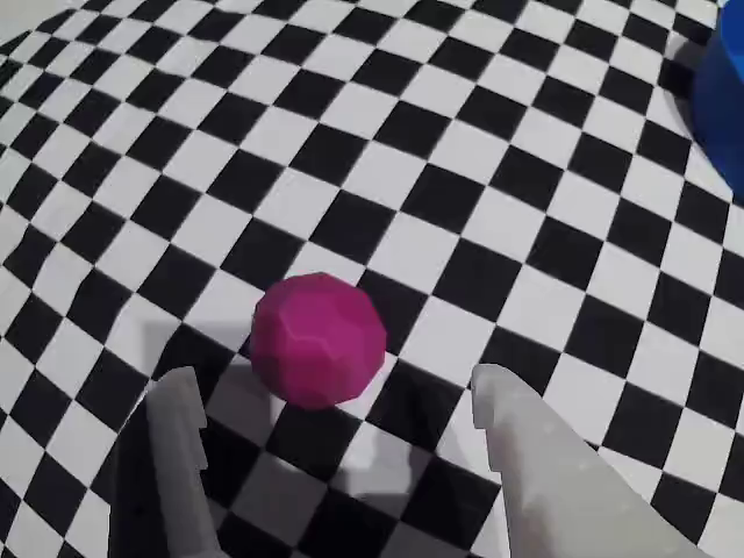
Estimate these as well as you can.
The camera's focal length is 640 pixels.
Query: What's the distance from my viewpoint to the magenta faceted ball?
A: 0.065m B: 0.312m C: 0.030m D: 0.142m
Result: D
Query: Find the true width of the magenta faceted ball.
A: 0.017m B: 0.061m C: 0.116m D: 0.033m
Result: D
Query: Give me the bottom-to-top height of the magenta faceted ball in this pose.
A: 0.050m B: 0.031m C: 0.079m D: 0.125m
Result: B
